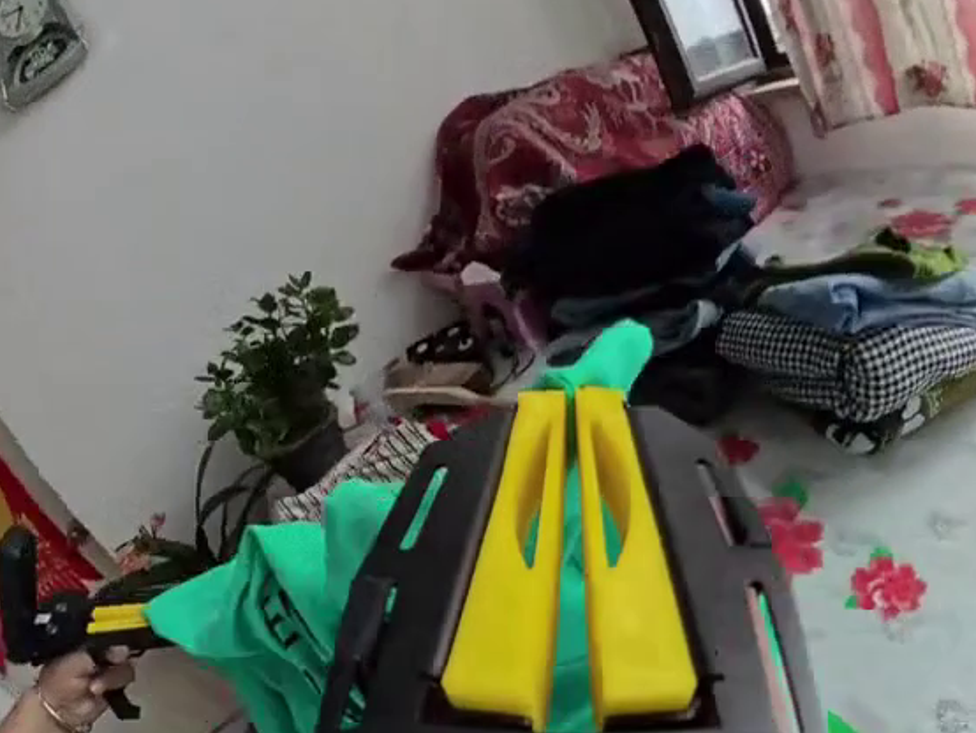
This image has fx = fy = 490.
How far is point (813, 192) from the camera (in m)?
1.42
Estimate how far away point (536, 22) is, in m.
1.44
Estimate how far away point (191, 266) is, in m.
1.12
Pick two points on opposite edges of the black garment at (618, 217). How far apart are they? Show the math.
Physical span ≈ 18.1 cm
Endpoints: (606, 178), (642, 287)
Span in the image = sqrt((642 - 606)^2 + (287 - 178)^2) = 115 px
